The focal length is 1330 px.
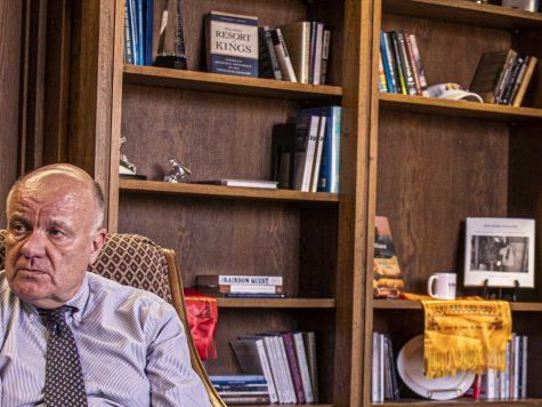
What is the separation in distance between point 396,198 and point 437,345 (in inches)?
24.6

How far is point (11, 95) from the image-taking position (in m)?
4.25

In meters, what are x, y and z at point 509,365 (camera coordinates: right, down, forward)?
(0.86, 0.58, 4.72)

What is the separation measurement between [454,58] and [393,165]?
476 mm

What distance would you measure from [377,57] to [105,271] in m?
1.80

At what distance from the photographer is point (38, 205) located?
2.50m

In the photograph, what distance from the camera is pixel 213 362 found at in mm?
4380

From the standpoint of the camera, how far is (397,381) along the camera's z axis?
455 cm

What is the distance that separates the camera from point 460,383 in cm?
454

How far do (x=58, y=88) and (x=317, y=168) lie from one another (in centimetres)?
85

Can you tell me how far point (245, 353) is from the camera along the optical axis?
14.2ft

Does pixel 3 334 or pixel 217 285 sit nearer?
pixel 3 334

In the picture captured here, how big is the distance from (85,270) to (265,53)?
1981 mm

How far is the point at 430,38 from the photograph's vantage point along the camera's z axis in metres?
4.83

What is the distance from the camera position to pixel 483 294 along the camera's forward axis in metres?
4.82

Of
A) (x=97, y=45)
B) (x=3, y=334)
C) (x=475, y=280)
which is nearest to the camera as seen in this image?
(x=3, y=334)

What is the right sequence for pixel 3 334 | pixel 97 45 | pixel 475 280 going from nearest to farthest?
1. pixel 3 334
2. pixel 97 45
3. pixel 475 280

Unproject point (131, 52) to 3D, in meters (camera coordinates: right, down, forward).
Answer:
(-0.42, -0.46, 4.17)

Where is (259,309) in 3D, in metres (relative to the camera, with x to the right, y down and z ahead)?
(-0.04, 0.35, 4.48)

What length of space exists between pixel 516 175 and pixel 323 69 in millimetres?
932

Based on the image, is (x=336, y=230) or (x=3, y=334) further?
(x=336, y=230)

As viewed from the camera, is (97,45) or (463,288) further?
(463,288)

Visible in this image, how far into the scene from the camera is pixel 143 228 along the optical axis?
171 inches
